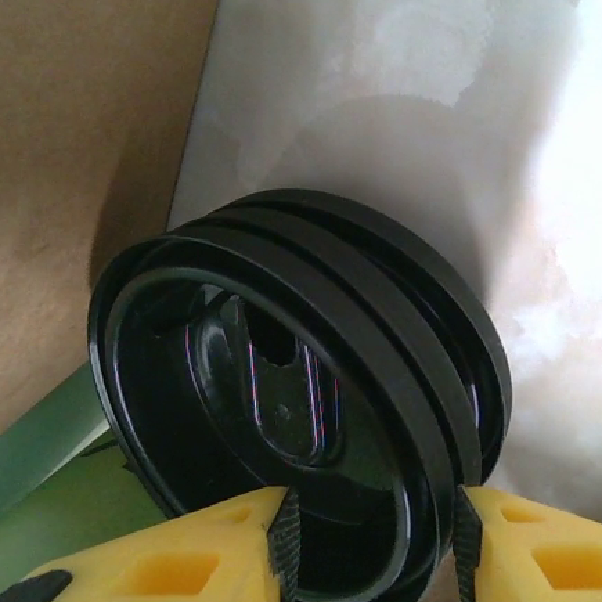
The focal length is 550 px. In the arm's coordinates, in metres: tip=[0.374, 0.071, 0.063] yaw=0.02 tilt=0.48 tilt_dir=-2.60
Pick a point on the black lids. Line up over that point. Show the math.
Black lids: pixel (305, 385)
Where the gripper would land: (382, 503)
Gap right in the picture ~ -0.029 m
Gap up in the picture ~ -0.006 m (as if seen from straight overhead; perspective puts the point's pixel above the landing spot)
Picture right, in the arm's axes = (cos(yaw), sin(yaw)) = (cos(0.02), sin(0.02)) = (1.000, 0.020)
Picture up, in the arm's axes = (-sin(yaw), cos(yaw)) = (-0.020, 1.000)
Move = gap right * picture right + gap up * picture up = -0.029 * (1.000, 0.020) + (-0.006) * (-0.020, 1.000) = (-0.029, -0.007) m
Target = tip + move = (0.374, 0.071) + (-0.029, -0.007) = (0.345, 0.064) m
Length of the move = sqrt((-0.029)**2 + (-0.007)**2) = 0.030 m
Lined up to begin with (within 0.02 m)? 0.030 >= 0.02, so no
